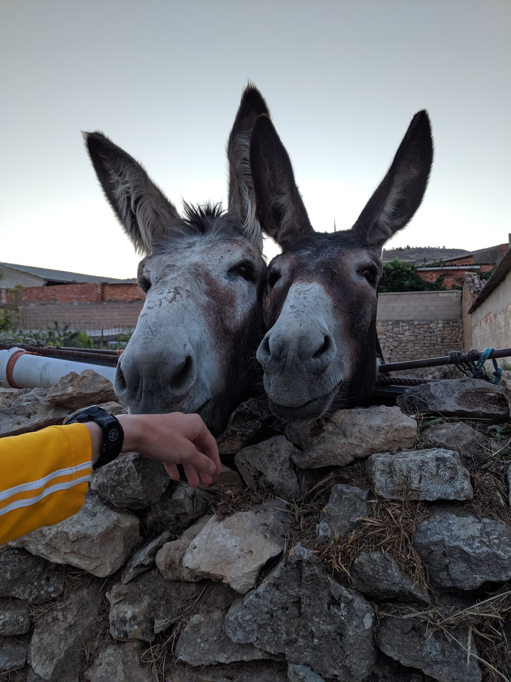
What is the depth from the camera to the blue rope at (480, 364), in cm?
124.0
